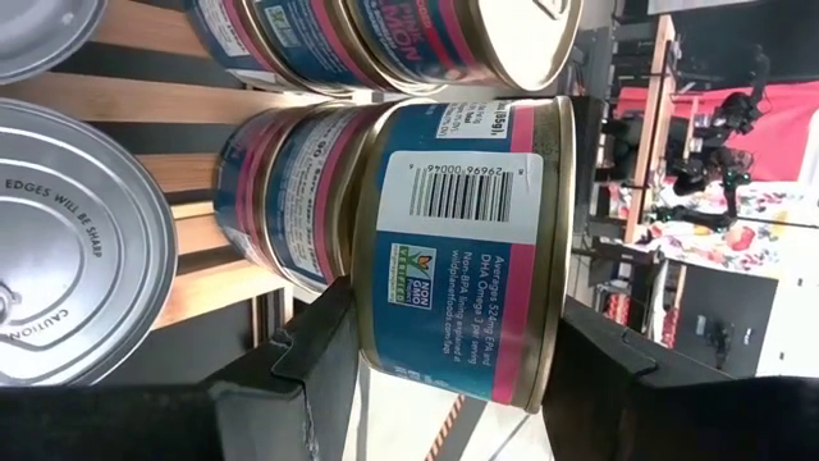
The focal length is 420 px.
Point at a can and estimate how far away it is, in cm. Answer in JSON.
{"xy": [467, 202], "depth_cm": 8.7}
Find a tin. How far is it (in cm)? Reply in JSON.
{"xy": [316, 44], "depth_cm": 13.3}
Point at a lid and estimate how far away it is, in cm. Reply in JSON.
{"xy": [86, 282], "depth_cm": 12.3}
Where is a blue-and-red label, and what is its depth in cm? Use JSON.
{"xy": [413, 31], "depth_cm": 11.7}
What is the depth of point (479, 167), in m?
0.088
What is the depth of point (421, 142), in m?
0.096
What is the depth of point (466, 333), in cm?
8.7
